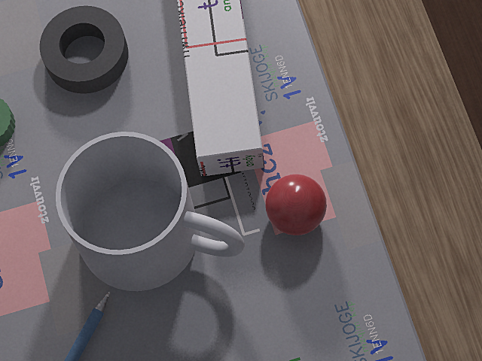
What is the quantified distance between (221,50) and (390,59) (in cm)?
106.2

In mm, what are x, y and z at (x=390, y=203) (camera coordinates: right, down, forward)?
(217, 33, 1758)

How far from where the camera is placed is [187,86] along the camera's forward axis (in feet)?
2.652

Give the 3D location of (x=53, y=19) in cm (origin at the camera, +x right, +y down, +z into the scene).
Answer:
(-13.2, -11.3, 84.9)

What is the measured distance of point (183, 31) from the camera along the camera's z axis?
0.823 m

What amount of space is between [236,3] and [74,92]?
0.425 feet

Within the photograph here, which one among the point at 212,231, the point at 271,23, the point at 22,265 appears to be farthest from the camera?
the point at 271,23

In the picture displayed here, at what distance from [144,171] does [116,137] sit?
57 millimetres

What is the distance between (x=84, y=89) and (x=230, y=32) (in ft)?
0.363

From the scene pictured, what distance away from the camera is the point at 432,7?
1824mm

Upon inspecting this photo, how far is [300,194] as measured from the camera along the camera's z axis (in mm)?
767

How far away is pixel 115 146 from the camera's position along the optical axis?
763mm

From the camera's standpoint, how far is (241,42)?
81.7 centimetres

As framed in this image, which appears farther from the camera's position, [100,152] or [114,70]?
[114,70]

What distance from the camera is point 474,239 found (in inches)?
68.10

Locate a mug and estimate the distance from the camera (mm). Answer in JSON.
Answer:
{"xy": [132, 210], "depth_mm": 808}

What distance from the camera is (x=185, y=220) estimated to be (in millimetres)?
737

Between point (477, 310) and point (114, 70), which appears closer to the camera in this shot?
point (114, 70)
